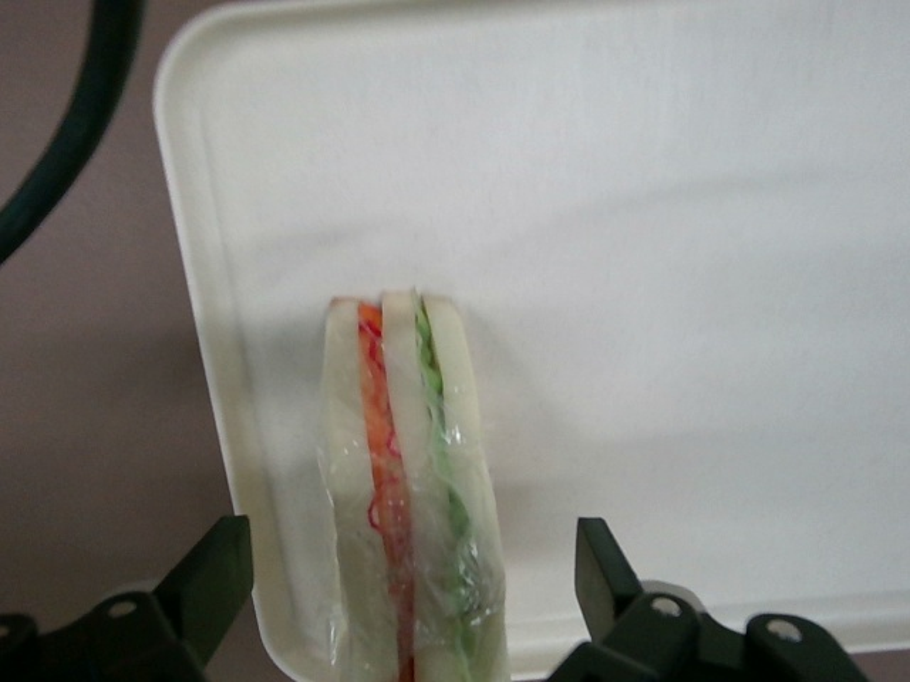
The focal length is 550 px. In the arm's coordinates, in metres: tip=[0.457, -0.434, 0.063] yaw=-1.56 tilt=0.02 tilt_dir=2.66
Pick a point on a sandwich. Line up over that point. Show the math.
Sandwich: at (405, 498)
Spot straight below the gripper: (417, 524)
Offset right in the picture ~ -0.003 m
Offset up in the picture ~ 0.011 m
Picture right, in the arm's axes = (cos(yaw), sin(yaw)) = (cos(-1.56), sin(-1.56)) = (0.011, -1.000)
Picture up, in the arm's axes = (-sin(yaw), cos(yaw)) = (1.000, 0.011)
Move = offset right * picture right + offset up * picture up = -0.003 * (0.011, -1.000) + 0.011 * (1.000, 0.011) = (0.011, 0.003) m
Goal = tip + move = (0.457, -0.434) + (0.011, 0.003) = (0.468, -0.431) m
Length of the move = sqrt(0.011**2 + 0.003**2) = 0.011 m
Lined up to begin with (within 0.02 m)? 0.011 < 0.02, so yes
